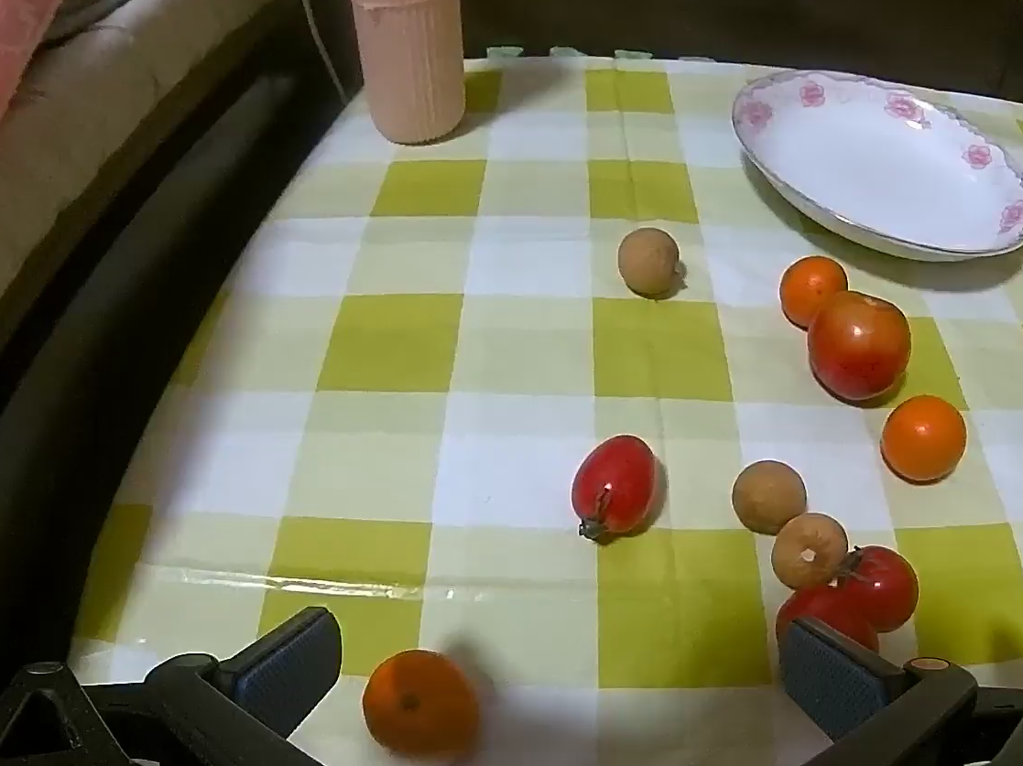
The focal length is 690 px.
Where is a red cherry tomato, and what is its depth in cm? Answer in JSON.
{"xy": [614, 486], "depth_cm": 21.7}
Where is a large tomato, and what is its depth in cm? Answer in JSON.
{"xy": [859, 341], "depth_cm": 24.1}
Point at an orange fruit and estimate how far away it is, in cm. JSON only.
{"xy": [421, 709], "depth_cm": 17.2}
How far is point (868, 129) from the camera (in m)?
0.365
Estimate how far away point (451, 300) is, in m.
0.291
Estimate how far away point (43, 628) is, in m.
0.188
